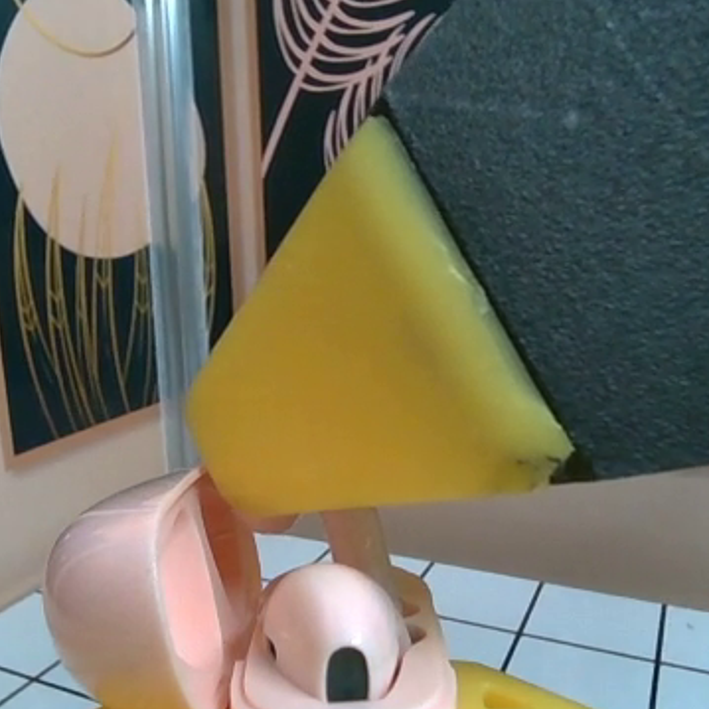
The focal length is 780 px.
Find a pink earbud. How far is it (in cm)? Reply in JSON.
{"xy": [332, 630], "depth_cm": 6.5}
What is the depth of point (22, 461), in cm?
69.5
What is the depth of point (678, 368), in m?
0.06
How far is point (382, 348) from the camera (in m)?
0.07
